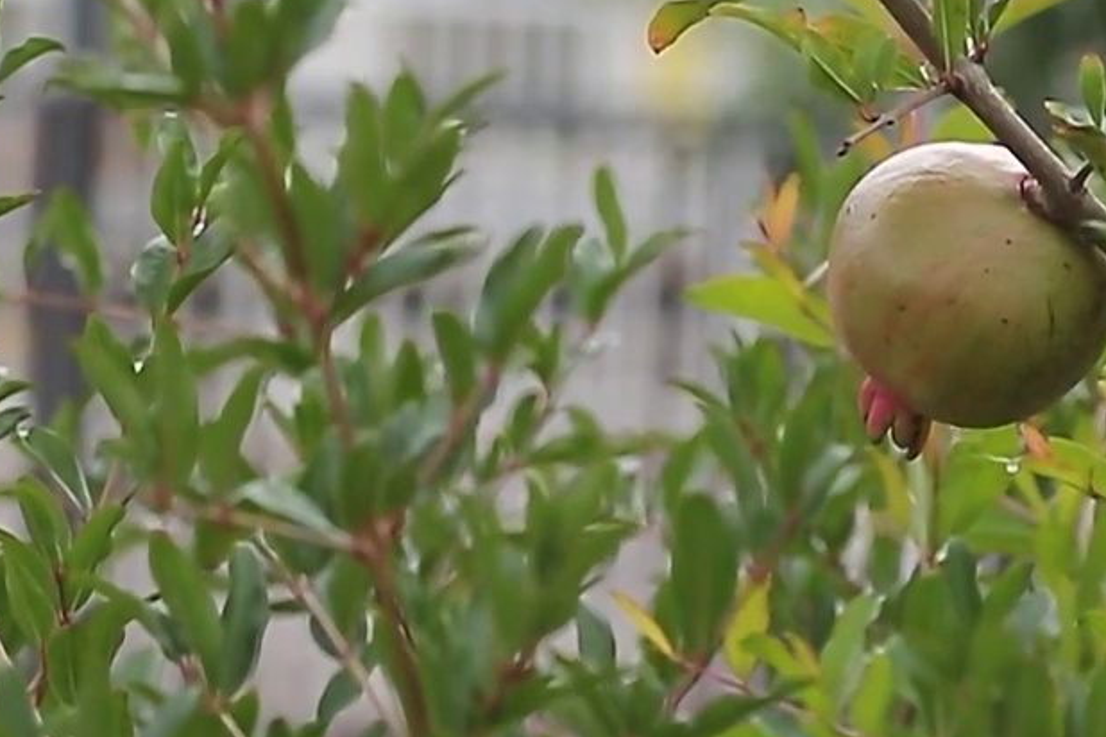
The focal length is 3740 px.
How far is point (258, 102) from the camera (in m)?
0.654
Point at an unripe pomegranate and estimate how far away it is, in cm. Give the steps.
Pixel: (961, 294)
Edges: (890, 156), (1028, 415)
Span in pixels = √((1028 − 890)² + (415 − 156)²) = 293 px
Physical span ≈ 6.7 cm
Distance = focal length × physical span ÷ span in pixels = 3740 × 6.7 ÷ 293 = 85.5 cm
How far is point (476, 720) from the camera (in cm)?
67.5
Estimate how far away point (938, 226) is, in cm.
84.7
